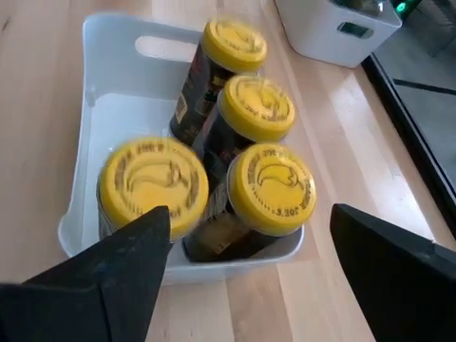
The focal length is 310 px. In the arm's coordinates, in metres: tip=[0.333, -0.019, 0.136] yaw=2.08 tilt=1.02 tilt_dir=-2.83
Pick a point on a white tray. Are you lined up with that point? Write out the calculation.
White tray: pixel (133, 81)
Where the gripper would land if lowered straight down: (202, 275)
Error right in the image: about -0.060 m
Error up in the image: about 0.187 m
Image right, in the arm's axes = (cos(yaw), sin(yaw)) = (cos(2.08), sin(2.08)) = (-0.487, 0.873)
Image up, in the arm's axes = (-sin(yaw), cos(yaw)) = (-0.873, -0.487)
Move = error right * image right + error up * image up = -0.060 * (-0.487, 0.873) + 0.187 * (-0.873, -0.487) = (-0.134, -0.143) m
Target = tip + move = (0.333, -0.019) + (-0.134, -0.143) = (0.199, -0.162) m
Length of the move = sqrt((-0.134)^2 + (-0.143)^2) = 0.196 m
Lined up (within 0.02 m)? 0.196 >= 0.02, so no
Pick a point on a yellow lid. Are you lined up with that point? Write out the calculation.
Yellow lid: pixel (154, 174)
Where the gripper would land if lowered straight down: (202, 275)
Error right in the image: about -0.033 m
Error up in the image: about 0.031 m
Image right, in the arm's axes = (cos(yaw), sin(yaw)) = (cos(2.08), sin(2.08)) = (-0.487, 0.873)
Image up, in the arm's axes = (-sin(yaw), cos(yaw)) = (-0.873, -0.487)
Move = error right * image right + error up * image up = -0.033 * (-0.487, 0.873) + 0.031 * (-0.873, -0.487) = (-0.011, -0.044) m
Target = tip + move = (0.333, -0.019) + (-0.011, -0.044) = (0.322, -0.063) m
Length of the move = sqrt((-0.011)^2 + (-0.044)^2) = 0.045 m
Lined up (within 0.02 m)? 0.045 >= 0.02, so no
